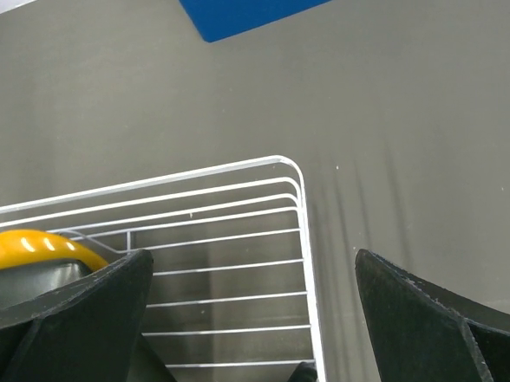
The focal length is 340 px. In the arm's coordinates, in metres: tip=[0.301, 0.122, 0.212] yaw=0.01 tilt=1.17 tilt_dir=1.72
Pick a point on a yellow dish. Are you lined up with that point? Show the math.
Yellow dish: at (16, 247)
Going straight down, the gripper lands at: (314, 284)
Gap right in the image ≈ -0.242 m
Gap up in the image ≈ 0.026 m
Image right, in the arm's axes = (cos(yaw), sin(yaw)) = (cos(0.01), sin(0.01)) = (1.000, 0.010)
Image up, in the arm's axes = (-sin(yaw), cos(yaw)) = (-0.010, 1.000)
Move = gap right × image right + gap up × image up = -0.242 × (1.000, 0.010) + 0.026 × (-0.010, 1.000) = (-0.242, 0.024) m
New position = tip + move = (0.301, 0.122) + (-0.242, 0.024) = (0.059, 0.146) m
Length of the move = √((-0.242)² + 0.024²) = 0.243 m
Lined up (within 0.02 m)? 0.243 ≥ 0.02, so no
